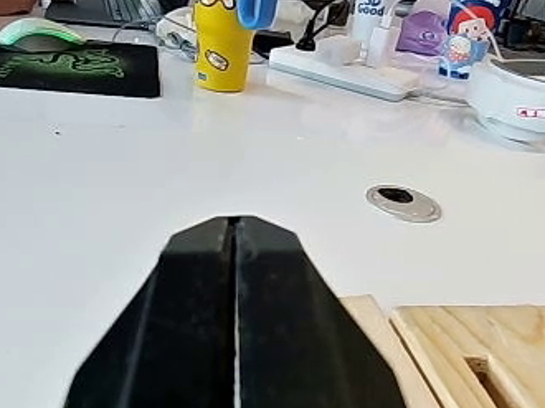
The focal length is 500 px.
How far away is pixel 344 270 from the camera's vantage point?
31.9cm

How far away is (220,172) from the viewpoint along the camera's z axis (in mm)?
420

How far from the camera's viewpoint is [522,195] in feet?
1.550

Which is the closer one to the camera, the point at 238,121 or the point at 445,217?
the point at 445,217

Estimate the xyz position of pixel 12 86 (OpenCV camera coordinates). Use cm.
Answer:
(-29.1, -13.1, 53.4)

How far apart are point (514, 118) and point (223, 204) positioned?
396 mm

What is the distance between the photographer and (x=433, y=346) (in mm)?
236

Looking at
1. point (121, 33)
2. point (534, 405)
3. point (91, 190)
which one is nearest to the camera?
point (534, 405)

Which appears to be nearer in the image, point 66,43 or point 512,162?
point 512,162

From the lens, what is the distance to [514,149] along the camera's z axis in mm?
593

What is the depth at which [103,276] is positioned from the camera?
0.274 meters

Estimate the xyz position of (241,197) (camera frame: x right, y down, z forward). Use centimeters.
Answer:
(-2.4, -0.5, 38.5)

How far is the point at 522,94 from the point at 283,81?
1.004 ft

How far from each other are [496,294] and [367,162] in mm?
198

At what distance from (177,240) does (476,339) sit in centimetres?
20.0

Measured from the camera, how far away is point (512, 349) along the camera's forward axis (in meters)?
0.243

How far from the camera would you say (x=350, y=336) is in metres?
0.068

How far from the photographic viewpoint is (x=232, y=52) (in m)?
0.618

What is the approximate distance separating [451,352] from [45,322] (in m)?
0.191

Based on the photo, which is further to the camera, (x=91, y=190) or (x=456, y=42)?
(x=456, y=42)

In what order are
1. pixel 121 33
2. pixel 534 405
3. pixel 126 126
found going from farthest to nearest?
pixel 121 33 → pixel 126 126 → pixel 534 405

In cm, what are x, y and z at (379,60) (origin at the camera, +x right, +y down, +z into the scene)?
(15.4, -21.0, 74.4)

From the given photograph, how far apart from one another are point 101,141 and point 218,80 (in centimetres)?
23.4
